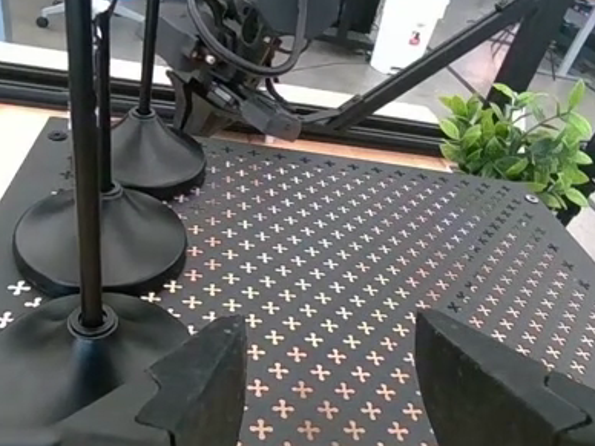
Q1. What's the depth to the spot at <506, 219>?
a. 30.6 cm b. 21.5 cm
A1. a.

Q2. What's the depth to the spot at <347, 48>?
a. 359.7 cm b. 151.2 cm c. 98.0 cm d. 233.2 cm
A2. a.

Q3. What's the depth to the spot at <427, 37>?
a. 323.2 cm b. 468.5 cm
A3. a.

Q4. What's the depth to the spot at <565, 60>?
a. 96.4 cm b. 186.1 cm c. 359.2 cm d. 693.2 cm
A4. c.

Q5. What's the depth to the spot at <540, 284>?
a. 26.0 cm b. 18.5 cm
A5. a.

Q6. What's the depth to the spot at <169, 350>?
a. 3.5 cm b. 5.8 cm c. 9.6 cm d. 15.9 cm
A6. d.

